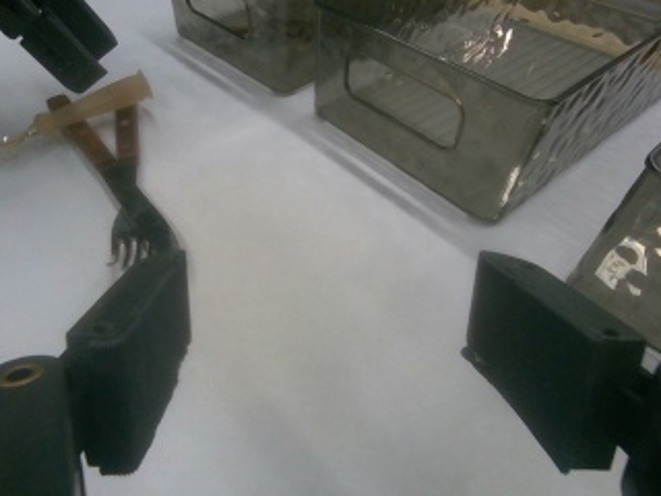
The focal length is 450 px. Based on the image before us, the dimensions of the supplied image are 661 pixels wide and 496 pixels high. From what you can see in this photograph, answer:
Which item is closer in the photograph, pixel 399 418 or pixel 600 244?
pixel 399 418

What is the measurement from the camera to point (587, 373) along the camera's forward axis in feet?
0.241

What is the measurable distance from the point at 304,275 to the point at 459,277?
0.077 m

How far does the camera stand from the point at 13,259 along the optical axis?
0.726 feet

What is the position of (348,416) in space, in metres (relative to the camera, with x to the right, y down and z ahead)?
(0.007, 0.067, 0.181)

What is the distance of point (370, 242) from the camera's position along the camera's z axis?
24.3 cm

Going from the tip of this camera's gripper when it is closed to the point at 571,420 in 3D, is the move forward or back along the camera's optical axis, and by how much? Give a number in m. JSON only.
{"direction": "back", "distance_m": 0.036}

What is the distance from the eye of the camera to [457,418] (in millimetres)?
184

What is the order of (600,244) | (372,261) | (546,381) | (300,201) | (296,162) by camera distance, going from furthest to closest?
(296,162), (300,201), (372,261), (600,244), (546,381)

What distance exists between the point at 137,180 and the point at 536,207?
0.236 m

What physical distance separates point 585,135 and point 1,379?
29.5 cm

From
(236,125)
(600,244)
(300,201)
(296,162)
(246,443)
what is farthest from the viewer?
(236,125)

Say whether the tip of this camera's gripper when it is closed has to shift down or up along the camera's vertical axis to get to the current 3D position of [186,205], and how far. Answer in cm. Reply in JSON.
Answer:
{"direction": "up", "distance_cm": 3.1}

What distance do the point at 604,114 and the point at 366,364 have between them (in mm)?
201

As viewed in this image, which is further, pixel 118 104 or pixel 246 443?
pixel 118 104

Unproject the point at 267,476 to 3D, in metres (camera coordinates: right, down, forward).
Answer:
(-0.023, 0.084, 0.164)

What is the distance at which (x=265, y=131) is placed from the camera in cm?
30.6

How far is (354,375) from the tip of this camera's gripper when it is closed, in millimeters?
94

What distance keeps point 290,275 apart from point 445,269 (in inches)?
3.10

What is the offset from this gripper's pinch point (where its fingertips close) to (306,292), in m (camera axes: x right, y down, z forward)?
(-0.010, 0.015, 0.107)

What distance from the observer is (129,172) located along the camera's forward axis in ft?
0.872

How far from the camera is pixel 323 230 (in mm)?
248

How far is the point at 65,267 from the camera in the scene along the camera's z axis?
0.722 ft

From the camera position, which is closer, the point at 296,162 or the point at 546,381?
the point at 546,381

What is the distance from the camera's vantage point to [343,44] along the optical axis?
0.862ft

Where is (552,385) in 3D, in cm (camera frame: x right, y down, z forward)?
(3.8, 2.4, 8.1)

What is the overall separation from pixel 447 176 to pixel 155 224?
162 millimetres
